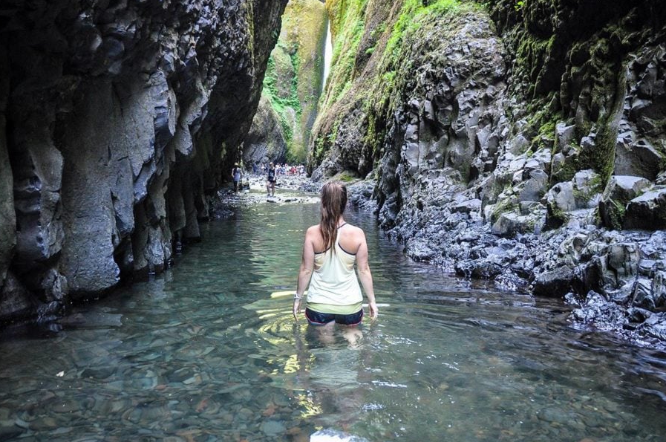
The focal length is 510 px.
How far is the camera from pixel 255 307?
7.42 m

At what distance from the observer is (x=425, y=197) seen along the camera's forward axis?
14.8m

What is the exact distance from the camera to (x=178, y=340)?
233 inches

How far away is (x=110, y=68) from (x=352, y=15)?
1623 inches

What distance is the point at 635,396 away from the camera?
429 centimetres

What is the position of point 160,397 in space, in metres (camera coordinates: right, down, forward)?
(-1.45, 1.48, 4.34)

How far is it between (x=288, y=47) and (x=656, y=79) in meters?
70.8

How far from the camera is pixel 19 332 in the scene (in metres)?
6.05

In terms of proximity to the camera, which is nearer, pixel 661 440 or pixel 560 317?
pixel 661 440

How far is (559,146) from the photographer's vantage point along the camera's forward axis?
9.97 m

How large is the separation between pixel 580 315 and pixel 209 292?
5.62 m

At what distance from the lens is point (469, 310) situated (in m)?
7.31

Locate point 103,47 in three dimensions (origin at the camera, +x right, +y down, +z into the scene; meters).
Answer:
(-3.07, -2.33, 6.88)

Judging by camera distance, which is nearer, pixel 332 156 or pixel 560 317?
pixel 560 317

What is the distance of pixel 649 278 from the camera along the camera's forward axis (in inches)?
248

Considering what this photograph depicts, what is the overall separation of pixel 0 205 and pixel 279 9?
48.4ft

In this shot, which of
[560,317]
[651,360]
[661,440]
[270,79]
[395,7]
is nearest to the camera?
[661,440]

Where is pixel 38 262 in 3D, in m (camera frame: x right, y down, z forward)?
(-3.65, 0.51, 6.42)

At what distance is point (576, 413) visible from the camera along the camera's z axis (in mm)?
4012

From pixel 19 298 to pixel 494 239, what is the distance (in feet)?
27.0

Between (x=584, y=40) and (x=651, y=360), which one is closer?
(x=651, y=360)

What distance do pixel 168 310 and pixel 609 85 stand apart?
27.9ft

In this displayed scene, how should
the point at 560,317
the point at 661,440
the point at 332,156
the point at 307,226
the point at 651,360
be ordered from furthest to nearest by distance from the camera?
1. the point at 332,156
2. the point at 307,226
3. the point at 560,317
4. the point at 651,360
5. the point at 661,440
